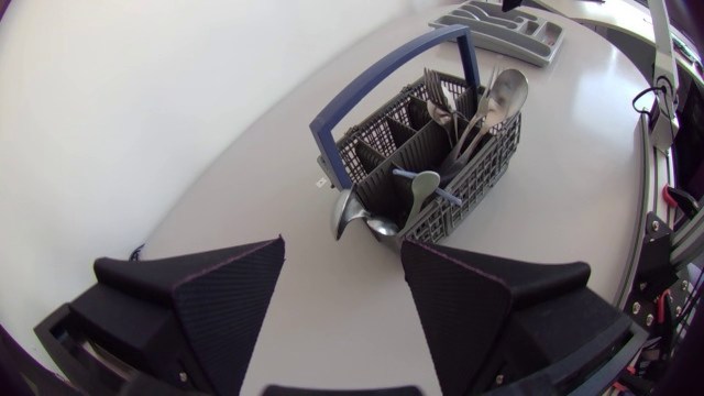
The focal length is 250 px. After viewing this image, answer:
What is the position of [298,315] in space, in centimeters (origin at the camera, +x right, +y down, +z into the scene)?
(-6.1, 19.2, 31.2)

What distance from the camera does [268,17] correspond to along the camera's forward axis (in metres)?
0.584

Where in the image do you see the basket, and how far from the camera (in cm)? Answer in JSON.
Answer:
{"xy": [436, 142], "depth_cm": 28.4}

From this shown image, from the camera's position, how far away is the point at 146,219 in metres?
0.591

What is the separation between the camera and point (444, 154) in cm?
30.4

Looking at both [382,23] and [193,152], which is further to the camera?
[382,23]

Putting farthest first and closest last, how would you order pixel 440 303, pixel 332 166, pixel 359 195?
pixel 359 195 → pixel 332 166 → pixel 440 303

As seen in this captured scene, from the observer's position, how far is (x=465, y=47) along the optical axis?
0.764 feet

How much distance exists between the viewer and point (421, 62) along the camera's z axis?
1.839ft

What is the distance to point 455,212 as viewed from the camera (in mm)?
264

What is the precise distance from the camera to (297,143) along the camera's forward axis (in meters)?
0.548

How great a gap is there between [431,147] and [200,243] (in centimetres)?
50.4

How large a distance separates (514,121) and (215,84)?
0.677m

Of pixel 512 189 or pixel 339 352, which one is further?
pixel 512 189

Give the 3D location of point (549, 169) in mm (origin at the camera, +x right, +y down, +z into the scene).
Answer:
(313, -14, 280)

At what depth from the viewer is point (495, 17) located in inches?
22.20

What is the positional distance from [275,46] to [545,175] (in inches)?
28.49

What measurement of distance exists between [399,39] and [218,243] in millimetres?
764
